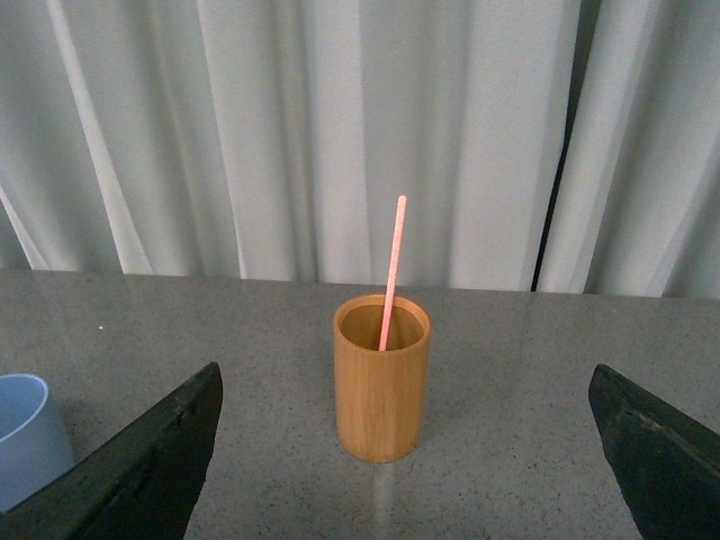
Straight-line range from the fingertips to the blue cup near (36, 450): 14 inches.
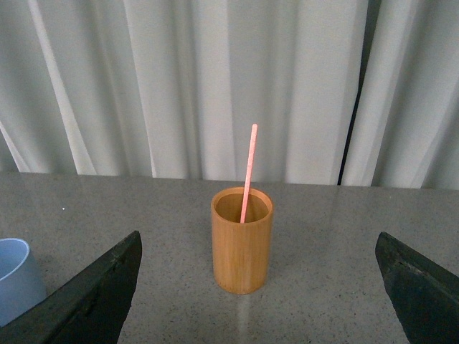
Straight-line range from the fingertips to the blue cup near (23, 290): 14 inches.
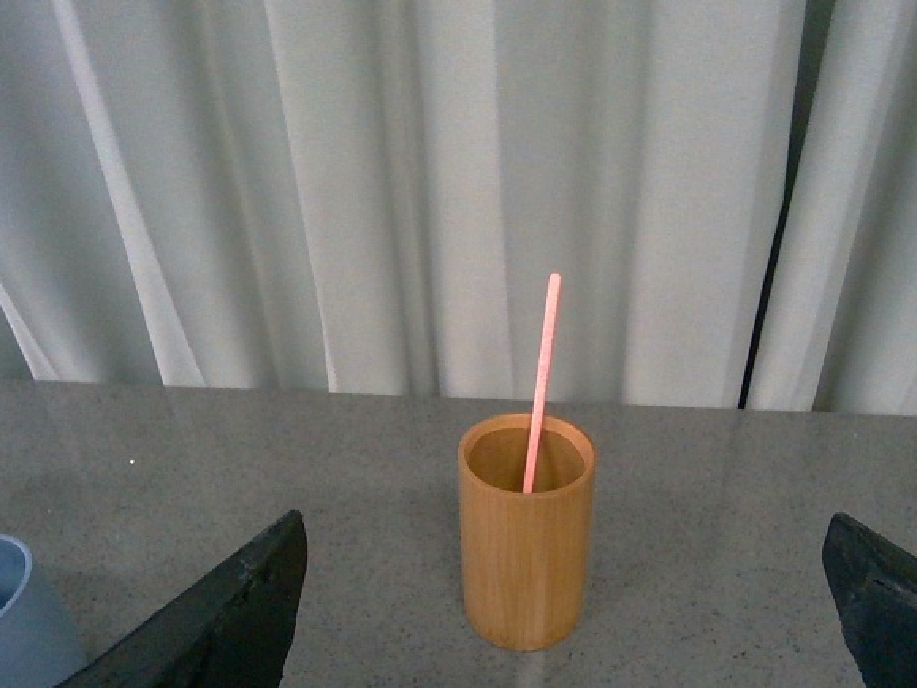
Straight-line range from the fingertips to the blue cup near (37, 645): 14 inches.
